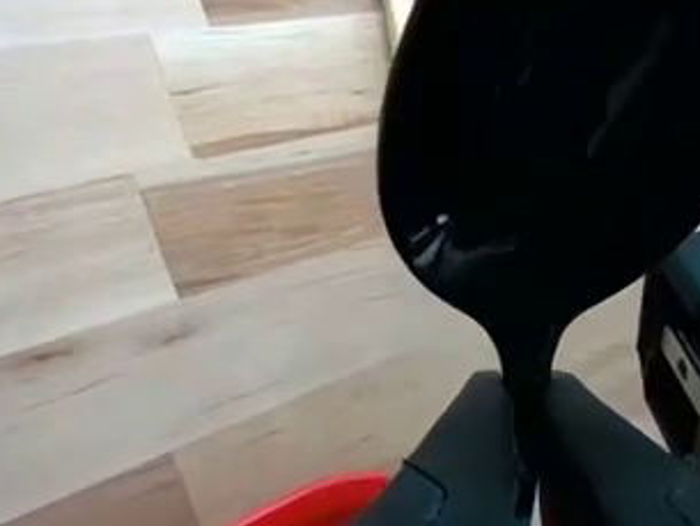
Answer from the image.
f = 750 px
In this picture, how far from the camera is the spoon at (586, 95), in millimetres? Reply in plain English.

The spoon at (586, 95) sits about 93 millimetres away.

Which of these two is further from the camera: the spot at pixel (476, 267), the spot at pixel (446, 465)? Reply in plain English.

The spot at pixel (476, 267) is deeper.

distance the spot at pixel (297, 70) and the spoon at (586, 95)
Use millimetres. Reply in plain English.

Roughly 211 millimetres.

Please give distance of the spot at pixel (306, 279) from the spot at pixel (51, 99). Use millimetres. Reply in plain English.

It's about 99 millimetres.

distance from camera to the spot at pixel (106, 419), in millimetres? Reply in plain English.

Its depth is about 236 millimetres.

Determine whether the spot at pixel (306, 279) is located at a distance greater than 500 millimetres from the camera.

no

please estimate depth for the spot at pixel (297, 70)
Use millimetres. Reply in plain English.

It's about 292 millimetres away.

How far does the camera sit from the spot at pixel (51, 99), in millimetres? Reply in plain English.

It's roughly 251 millimetres from the lens.

